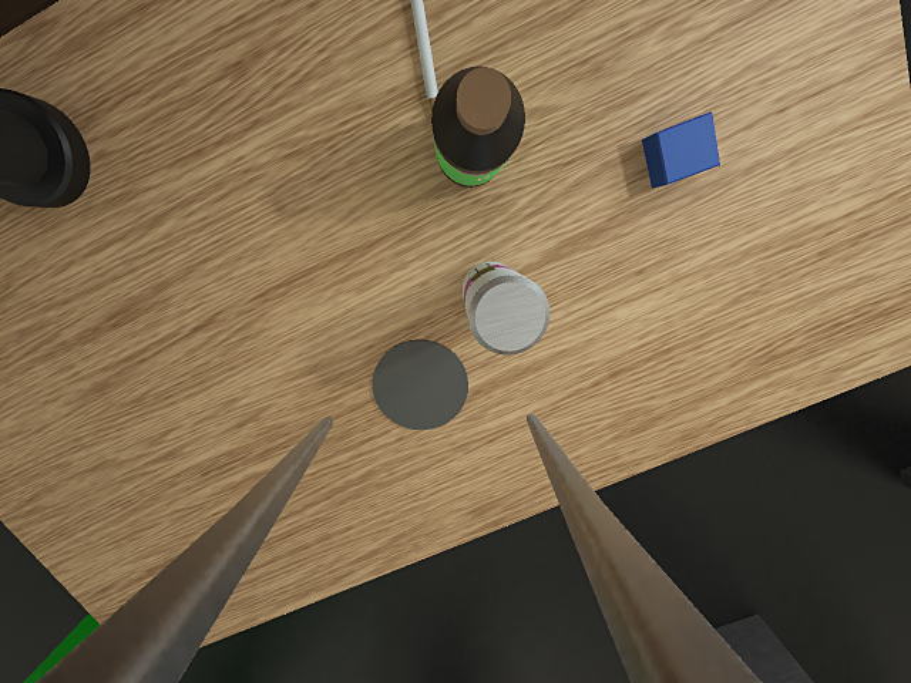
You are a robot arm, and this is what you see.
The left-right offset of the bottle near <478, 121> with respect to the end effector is 1.0in right.
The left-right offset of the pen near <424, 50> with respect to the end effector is 0.5in left.
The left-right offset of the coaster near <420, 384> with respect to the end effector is 0.9in left.
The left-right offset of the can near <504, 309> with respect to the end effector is 1.7in right.
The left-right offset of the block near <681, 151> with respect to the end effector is 7.9in right.
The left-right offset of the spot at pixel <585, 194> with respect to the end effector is 5.2in right.
